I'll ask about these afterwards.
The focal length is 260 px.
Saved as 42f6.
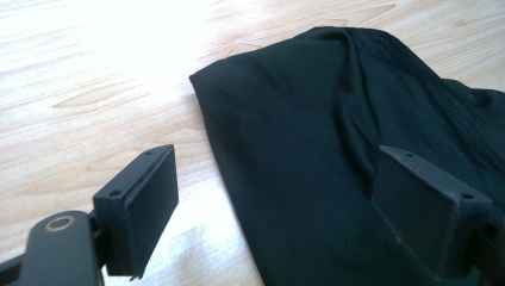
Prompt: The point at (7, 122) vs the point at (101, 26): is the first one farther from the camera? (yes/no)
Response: No.

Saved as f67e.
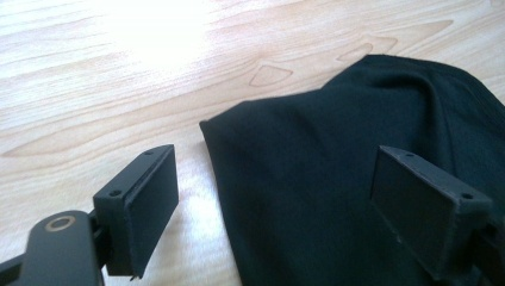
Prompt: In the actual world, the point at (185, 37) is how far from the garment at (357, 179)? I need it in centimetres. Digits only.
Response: 13.7

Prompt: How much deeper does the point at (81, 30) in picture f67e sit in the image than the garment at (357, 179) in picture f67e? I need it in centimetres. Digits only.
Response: 4.1

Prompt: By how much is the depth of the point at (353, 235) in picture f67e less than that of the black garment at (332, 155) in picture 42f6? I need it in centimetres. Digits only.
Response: 4.4

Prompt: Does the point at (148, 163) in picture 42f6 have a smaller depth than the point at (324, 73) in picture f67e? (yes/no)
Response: Yes.

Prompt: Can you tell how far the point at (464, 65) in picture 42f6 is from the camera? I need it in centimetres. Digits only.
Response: 23.0

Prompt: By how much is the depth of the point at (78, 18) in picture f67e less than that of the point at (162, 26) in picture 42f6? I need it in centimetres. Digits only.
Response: 5.7

